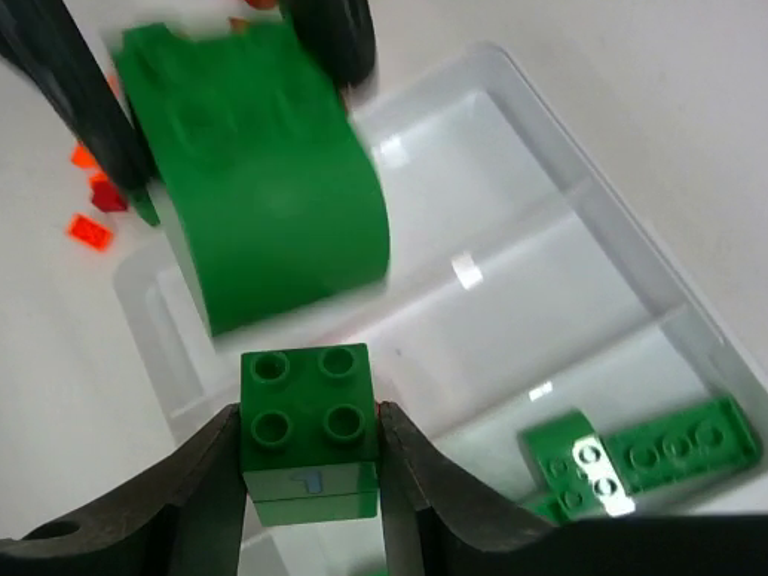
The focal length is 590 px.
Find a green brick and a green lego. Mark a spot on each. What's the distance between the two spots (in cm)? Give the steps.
Green brick: pixel (308, 404), depth ≈ 13.7 cm
Green lego: pixel (278, 229), depth ≈ 9.0 cm
Difference across the image ≈ 3.2 cm
Depth difference = 13.7 - 9.0 = 4.7 cm
Straight-line distance = √(difference across the image² + depth difference²) = √(3.2² + 4.7²) = 5.7 cm
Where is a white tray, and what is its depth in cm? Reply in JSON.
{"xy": [529, 306], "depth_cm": 32.6}
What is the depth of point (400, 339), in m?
0.337
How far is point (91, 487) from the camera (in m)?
0.359
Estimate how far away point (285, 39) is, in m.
0.094
